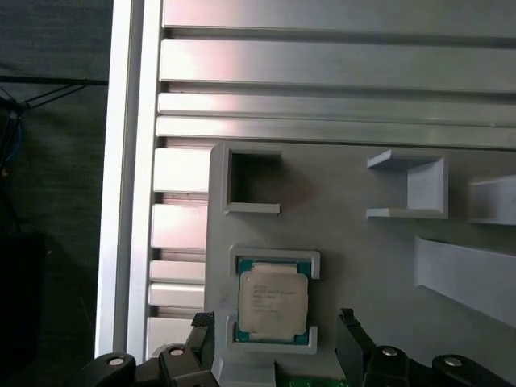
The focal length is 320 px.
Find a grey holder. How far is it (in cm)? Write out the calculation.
Position in the image: (493, 195)
Edges: (492, 179), (492, 223)
Span in the image = 223 - 179 = 44 px
Actual span ~ 2.7 cm
Distance = focal length * actual span / span in the image = 320 * 2.7 / 44 = 19.6 cm
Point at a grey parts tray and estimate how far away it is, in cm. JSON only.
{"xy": [323, 185], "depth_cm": 21.3}
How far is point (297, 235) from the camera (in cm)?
21.1
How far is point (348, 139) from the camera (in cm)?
22.0
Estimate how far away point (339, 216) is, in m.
0.211
